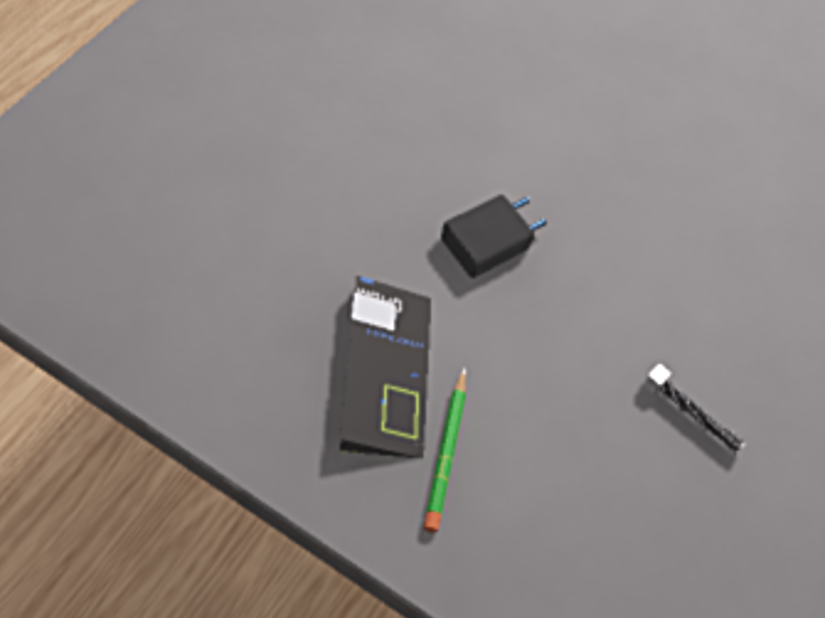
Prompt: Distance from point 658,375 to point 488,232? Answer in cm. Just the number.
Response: 13.2

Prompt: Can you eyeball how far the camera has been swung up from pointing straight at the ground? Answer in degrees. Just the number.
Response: 29

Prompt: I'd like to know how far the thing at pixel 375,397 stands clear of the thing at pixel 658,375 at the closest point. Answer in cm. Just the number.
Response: 12.5

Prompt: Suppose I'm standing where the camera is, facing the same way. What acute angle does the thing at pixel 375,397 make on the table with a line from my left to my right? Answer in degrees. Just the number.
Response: 87

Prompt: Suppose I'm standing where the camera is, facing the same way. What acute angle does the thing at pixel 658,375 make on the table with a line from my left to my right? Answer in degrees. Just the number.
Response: 43

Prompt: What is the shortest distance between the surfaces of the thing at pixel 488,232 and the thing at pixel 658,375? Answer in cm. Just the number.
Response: 10.7

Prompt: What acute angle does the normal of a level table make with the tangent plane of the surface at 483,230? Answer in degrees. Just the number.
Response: 90

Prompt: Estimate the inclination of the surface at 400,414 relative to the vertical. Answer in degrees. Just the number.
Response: 68

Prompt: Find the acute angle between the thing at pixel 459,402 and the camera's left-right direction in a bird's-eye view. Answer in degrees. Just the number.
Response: 78

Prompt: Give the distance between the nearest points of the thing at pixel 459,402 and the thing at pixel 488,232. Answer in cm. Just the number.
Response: 6.3

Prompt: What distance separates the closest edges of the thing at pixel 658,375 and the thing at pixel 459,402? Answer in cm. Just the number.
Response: 10.4

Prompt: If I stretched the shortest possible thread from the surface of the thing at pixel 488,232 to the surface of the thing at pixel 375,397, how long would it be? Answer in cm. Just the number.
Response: 2.8

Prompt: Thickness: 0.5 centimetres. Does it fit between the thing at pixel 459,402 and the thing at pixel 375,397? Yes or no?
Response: yes

